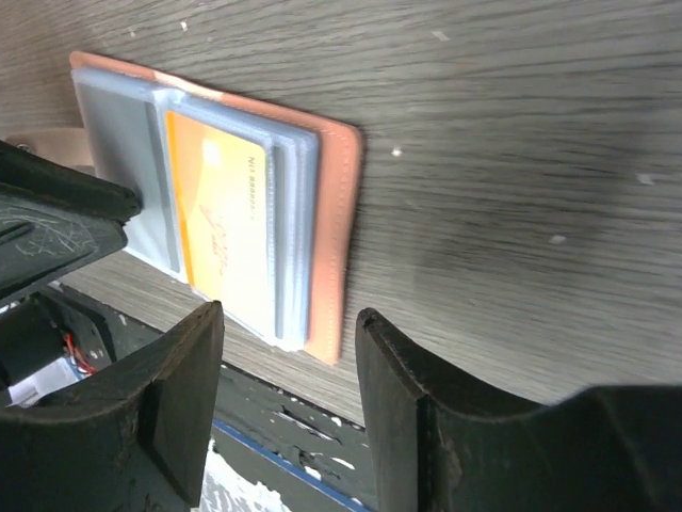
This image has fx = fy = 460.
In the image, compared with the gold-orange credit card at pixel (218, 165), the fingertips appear lower.
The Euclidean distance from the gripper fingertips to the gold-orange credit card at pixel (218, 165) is 6.2 cm.
